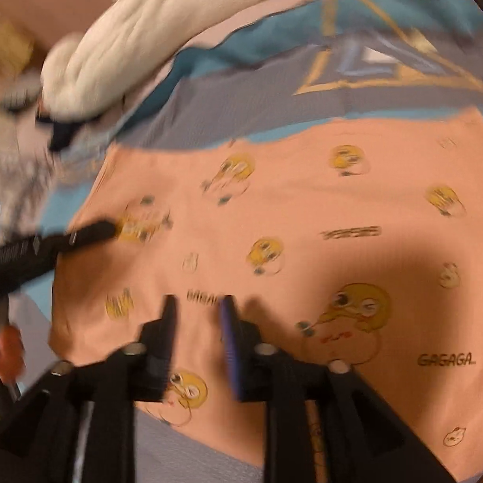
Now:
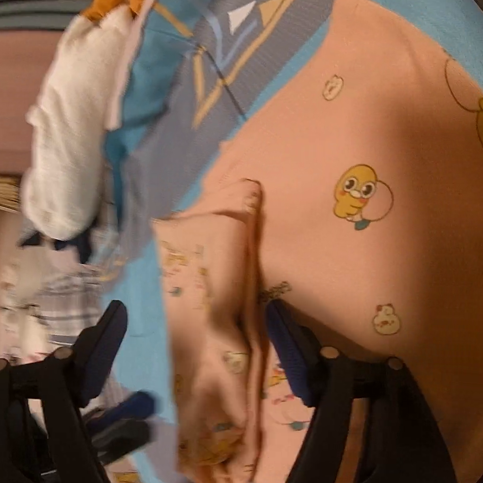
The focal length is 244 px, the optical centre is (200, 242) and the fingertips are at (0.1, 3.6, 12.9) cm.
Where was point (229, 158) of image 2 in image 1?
[335, 130]
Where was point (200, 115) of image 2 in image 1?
[305, 89]
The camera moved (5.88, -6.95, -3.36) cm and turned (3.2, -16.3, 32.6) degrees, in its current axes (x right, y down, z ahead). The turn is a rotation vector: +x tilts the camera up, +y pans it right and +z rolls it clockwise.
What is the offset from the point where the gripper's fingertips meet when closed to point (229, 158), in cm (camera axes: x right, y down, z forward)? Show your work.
Match in image 1: (335, 130)
Lens distortion: too large to triangulate
Depth by eye ≈ 15.8 cm
Right of the camera ≈ 2.0 cm
Down from the camera ≈ -5.7 cm
Offset = (right, down, depth) − fingertips = (2.0, -5.7, 15.8) − (0.1, 3.6, 12.9) = (1.9, -9.3, 2.9) cm
Would closing now pinch that exact spot? no
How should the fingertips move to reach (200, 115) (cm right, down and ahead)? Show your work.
Match in image 1: (305, 89)
Lens distortion: too large to triangulate
Depth by eye ≈ 21.7 cm
Right of the camera ≈ 0.0 cm
Down from the camera ≈ -12.5 cm
Offset = (right, down, depth) − fingertips = (0.0, -12.5, 21.7) − (0.1, 3.6, 12.9) = (-0.1, -16.1, 8.8) cm
Would closing now pinch that exact spot? no
